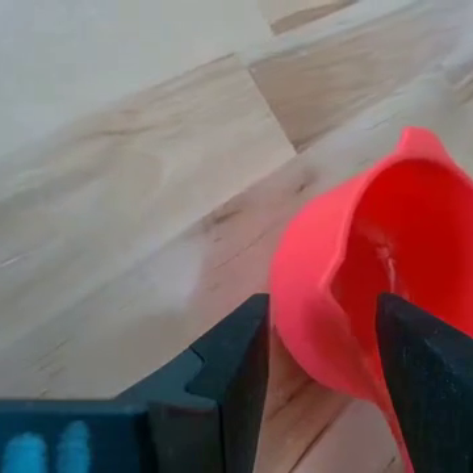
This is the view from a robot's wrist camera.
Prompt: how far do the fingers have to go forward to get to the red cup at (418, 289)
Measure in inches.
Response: About 2.1 inches.

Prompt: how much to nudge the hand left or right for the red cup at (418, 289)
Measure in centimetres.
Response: That's 4.0 centimetres right.

